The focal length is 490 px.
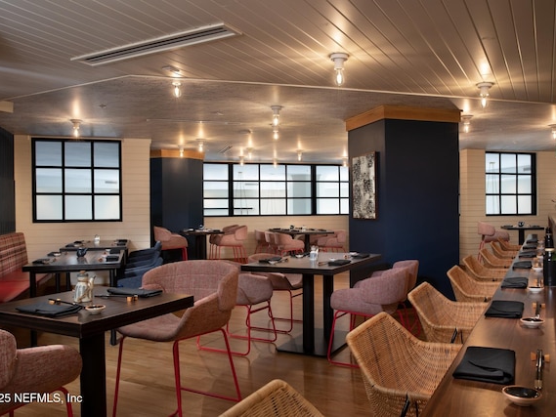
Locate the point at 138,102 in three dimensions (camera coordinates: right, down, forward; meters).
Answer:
(-1.78, -1.36, 6.34)

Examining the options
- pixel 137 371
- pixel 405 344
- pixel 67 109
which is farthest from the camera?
pixel 67 109

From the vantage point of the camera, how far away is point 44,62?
4517 mm

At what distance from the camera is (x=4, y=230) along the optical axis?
8058 mm

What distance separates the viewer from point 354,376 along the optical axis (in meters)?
3.94

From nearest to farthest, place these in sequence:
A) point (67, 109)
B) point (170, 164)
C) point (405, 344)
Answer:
1. point (405, 344)
2. point (67, 109)
3. point (170, 164)

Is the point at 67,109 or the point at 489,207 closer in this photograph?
the point at 67,109

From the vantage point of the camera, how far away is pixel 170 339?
3101 millimetres

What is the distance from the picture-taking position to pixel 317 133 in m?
8.91

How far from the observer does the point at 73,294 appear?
3.06m

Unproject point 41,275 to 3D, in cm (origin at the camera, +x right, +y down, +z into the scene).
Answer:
(-329, 94, 693)

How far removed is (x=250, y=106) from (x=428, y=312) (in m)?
4.34

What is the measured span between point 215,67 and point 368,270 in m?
3.64

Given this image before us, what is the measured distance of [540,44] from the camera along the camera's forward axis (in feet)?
13.1

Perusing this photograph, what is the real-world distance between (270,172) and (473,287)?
32.9ft

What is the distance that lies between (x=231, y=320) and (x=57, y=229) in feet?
15.7

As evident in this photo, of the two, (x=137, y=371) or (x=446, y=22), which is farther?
(x=137, y=371)

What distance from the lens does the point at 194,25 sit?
3.57 metres

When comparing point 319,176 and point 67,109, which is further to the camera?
point 319,176

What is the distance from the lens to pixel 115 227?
941 centimetres

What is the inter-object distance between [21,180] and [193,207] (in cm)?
391

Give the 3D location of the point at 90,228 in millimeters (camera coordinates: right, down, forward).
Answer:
(-3499, 364, 9287)

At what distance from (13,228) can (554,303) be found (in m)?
8.61
